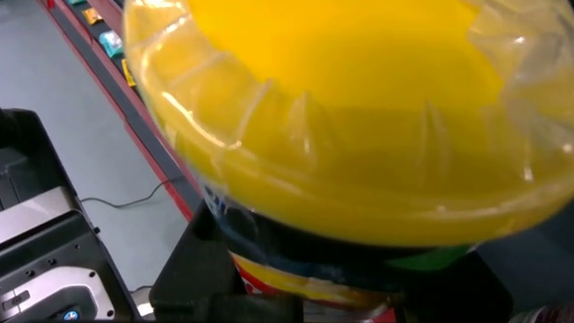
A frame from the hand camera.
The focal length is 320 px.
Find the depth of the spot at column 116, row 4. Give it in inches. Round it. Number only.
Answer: 20
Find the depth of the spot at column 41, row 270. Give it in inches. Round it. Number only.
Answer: 16
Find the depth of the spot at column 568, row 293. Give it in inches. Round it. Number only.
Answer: 10
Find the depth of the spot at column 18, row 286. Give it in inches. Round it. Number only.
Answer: 16
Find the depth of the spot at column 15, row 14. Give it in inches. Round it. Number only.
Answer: 76
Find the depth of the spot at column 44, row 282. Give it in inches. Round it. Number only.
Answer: 16
